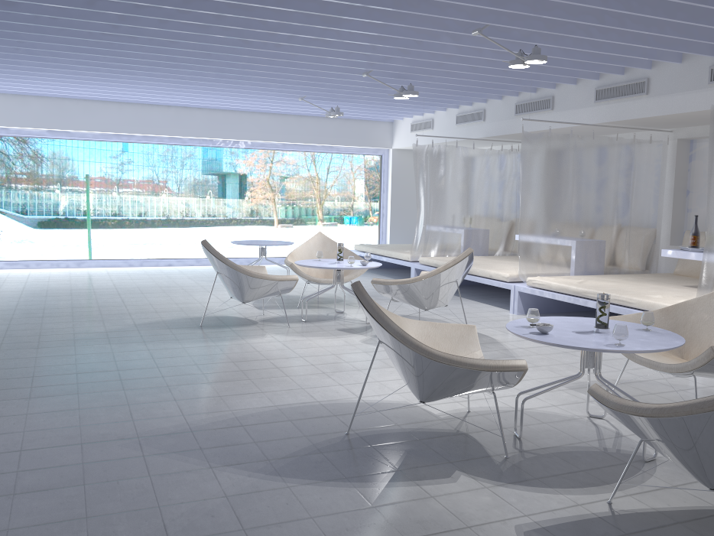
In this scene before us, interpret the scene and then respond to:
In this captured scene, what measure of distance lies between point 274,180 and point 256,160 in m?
0.50

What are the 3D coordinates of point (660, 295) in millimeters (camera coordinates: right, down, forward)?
(2478, 225, 5550)

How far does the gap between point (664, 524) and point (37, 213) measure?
36.2 feet

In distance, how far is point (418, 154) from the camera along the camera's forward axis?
8824 millimetres

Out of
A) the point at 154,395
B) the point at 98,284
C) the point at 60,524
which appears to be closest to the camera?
the point at 60,524

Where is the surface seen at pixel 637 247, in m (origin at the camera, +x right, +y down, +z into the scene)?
(3.12, -0.23, 7.55)

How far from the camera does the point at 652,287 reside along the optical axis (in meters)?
6.15

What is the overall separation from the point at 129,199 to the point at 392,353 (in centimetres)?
972

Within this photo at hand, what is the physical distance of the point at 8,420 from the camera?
3.41 metres

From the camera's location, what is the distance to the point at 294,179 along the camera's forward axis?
42.5 ft

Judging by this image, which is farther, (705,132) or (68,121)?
(68,121)

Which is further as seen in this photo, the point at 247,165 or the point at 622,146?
the point at 247,165

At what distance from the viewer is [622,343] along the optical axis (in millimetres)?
3045

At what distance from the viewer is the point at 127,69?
7.29 meters

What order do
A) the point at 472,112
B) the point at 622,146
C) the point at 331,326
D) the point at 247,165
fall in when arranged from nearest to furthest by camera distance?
the point at 331,326
the point at 622,146
the point at 472,112
the point at 247,165

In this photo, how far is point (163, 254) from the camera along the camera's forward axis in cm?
1213

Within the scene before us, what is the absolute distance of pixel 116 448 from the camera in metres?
3.07

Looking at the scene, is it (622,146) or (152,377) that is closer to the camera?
(152,377)

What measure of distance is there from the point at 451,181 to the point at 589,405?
217 inches

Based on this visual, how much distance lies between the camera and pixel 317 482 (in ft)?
9.07

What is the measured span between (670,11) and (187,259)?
310 inches

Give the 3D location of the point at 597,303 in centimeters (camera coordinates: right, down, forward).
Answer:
(117, 17, 329)

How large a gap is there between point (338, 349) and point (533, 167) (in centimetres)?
306
